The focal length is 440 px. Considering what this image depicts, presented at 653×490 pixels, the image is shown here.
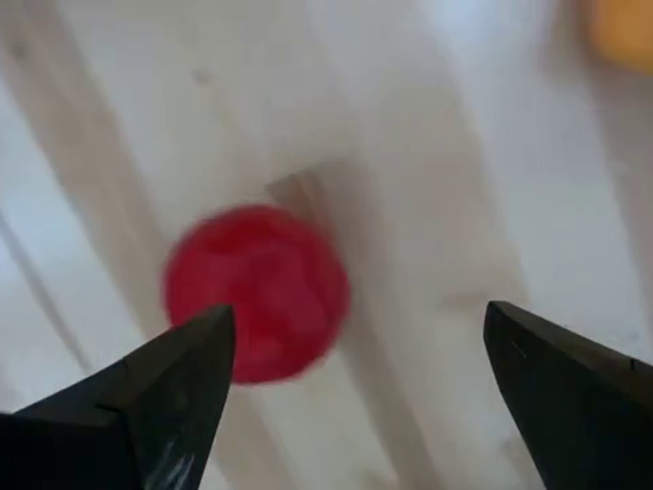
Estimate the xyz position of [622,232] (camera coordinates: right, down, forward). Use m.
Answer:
(0.121, -0.005, 0.181)

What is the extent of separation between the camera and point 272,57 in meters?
0.179

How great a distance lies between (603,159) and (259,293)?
0.143 meters

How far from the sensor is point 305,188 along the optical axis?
0.193 metres

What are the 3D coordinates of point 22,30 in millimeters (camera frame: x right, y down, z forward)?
(-132, -93, 188)

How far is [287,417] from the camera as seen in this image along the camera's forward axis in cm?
22.9

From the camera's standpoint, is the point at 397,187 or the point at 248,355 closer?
the point at 248,355

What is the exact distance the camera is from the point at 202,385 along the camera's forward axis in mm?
81

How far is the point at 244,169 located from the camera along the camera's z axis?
0.193 m

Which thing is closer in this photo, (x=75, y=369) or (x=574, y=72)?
(x=574, y=72)

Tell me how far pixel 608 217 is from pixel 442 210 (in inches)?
2.60

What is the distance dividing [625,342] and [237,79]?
0.661ft

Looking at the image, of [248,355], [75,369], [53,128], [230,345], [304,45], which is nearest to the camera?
[230,345]

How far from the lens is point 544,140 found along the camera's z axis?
0.575 feet

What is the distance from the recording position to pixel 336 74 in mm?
178

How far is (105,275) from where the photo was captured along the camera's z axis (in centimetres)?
21.7

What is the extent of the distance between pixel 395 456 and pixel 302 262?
13.2 centimetres

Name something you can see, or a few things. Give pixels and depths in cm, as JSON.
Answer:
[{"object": "tomato", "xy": [257, 294], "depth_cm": 15.2}]
